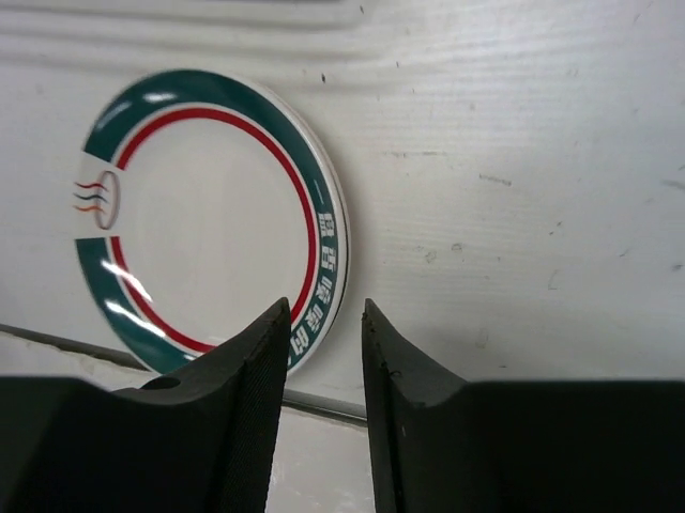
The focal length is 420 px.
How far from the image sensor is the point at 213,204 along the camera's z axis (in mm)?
268

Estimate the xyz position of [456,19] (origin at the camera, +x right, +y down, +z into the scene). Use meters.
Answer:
(0.055, -0.119, 0.203)

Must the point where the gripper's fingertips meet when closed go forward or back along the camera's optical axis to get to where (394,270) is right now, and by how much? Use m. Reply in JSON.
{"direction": "forward", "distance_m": 0.090}

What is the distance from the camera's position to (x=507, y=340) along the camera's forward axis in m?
0.224

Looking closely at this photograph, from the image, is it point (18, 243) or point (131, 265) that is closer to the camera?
point (131, 265)

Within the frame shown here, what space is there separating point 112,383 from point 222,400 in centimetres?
32.5

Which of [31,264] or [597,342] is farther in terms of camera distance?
[31,264]

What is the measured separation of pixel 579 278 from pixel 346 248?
11.7 centimetres

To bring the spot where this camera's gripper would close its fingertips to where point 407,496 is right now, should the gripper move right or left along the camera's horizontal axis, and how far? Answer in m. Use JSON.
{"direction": "right", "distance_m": 0.016}

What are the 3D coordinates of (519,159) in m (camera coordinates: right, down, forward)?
(0.087, -0.051, 0.205)

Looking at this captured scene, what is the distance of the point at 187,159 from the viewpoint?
26.8 cm

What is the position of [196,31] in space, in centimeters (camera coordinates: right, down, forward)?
(-9.0, -14.2, 25.4)

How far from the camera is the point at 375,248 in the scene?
24.0 cm

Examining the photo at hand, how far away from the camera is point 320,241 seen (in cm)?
23.1

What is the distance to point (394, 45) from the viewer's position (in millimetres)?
215

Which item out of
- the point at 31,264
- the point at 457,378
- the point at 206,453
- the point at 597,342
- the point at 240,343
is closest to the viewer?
the point at 206,453

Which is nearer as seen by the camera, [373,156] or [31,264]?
[373,156]

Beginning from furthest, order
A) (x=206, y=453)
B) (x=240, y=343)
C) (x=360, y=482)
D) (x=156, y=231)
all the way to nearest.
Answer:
1. (x=156, y=231)
2. (x=360, y=482)
3. (x=240, y=343)
4. (x=206, y=453)

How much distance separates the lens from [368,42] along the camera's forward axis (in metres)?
0.219

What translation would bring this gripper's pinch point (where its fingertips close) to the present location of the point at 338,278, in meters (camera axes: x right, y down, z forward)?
(0.004, -0.008, 0.073)

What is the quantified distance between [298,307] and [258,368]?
0.156 metres

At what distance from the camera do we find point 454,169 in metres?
0.217

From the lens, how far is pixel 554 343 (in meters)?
0.215

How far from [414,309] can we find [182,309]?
0.527 feet

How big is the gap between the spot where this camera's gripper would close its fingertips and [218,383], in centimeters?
7.5

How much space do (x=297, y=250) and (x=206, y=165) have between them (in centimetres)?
8.2
